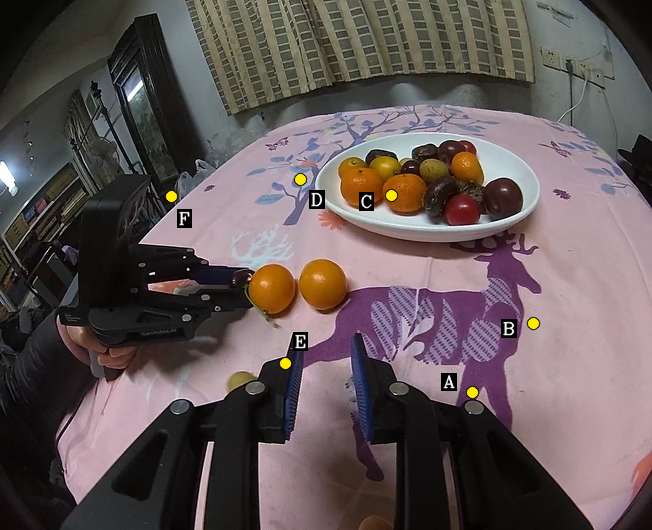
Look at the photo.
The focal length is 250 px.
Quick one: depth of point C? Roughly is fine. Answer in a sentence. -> The estimated depth of point C from the camera is 9 in.
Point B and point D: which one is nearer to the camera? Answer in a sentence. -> Checking point B against point D, the one with less depth is point B.
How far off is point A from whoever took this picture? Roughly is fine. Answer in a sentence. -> The estimated depth of point A from the camera is 5 in.
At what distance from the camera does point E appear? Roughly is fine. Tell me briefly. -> Point E lies at roughly 4 in from the camera.
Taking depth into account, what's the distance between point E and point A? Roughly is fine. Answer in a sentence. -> The estimated distance from point A to point E is 4 in.
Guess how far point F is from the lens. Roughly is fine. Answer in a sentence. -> The image puts point F at a depth of 60 in.
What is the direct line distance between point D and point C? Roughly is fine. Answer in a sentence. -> A straight line from point D to point C would be 7 in long.
